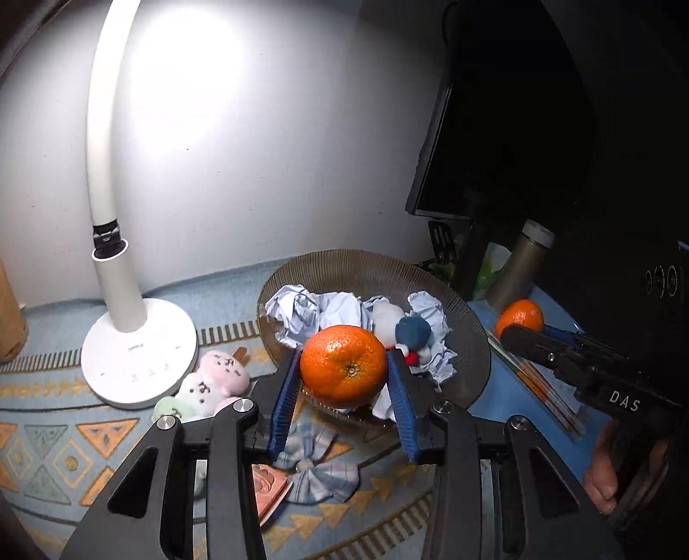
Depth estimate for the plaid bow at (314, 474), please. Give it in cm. Maybe 18.1 cm.
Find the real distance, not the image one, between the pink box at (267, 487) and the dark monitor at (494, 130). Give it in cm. roughly 48.4 cm
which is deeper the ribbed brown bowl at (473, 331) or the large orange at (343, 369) The ribbed brown bowl is deeper.
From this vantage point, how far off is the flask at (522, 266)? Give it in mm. Approximately 421 mm.
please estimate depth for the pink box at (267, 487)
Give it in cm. Depth: 15.9 cm.
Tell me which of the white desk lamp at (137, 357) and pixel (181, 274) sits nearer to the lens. The white desk lamp at (137, 357) is in front.
